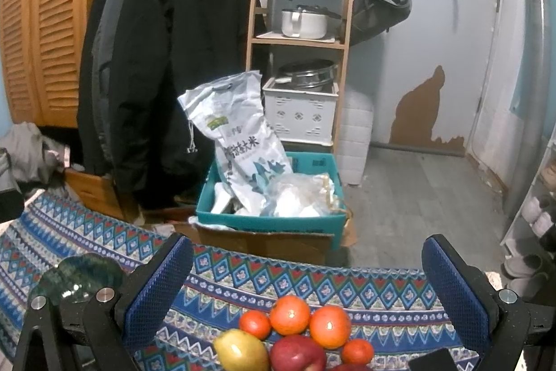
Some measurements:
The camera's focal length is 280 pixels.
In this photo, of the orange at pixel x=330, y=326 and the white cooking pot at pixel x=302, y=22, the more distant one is the white cooking pot.
